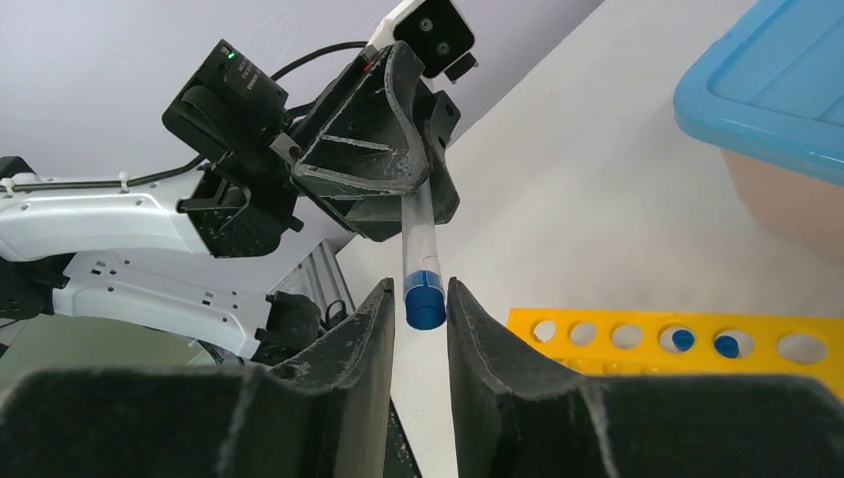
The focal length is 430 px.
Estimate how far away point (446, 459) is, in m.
0.430
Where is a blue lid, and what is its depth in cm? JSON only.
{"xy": [760, 90], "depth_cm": 28.0}
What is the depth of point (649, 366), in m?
0.290
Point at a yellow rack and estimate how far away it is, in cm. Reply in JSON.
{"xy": [605, 343], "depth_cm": 30.9}
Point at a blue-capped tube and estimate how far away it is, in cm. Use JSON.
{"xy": [423, 281], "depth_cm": 13.6}
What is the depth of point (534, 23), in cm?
76.0
